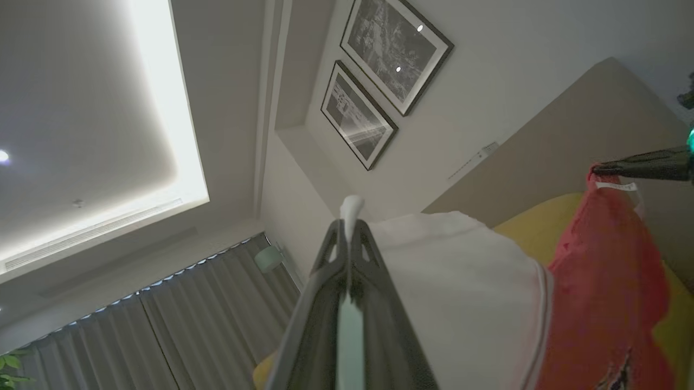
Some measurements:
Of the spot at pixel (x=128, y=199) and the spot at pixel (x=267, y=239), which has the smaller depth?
spot at pixel (x=128, y=199)

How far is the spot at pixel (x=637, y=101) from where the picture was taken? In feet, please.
1.9

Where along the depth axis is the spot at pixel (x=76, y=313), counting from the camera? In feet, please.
8.4

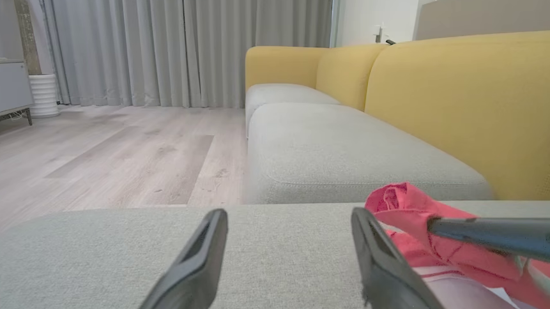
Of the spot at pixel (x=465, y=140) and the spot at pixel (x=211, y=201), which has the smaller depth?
spot at pixel (x=465, y=140)

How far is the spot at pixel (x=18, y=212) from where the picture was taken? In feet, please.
3.8

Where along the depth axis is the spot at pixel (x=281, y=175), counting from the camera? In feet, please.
2.2

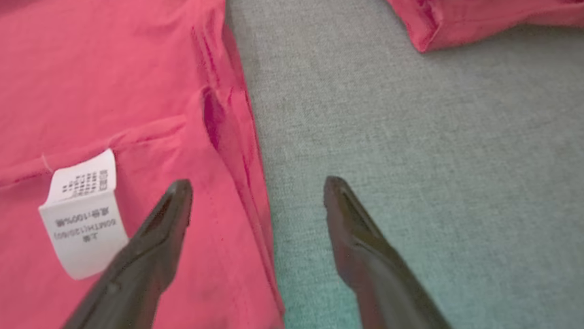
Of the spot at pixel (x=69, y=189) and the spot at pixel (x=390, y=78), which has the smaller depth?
spot at pixel (x=69, y=189)

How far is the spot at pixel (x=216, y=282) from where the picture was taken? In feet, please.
0.4

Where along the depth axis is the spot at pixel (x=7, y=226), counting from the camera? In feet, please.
0.4

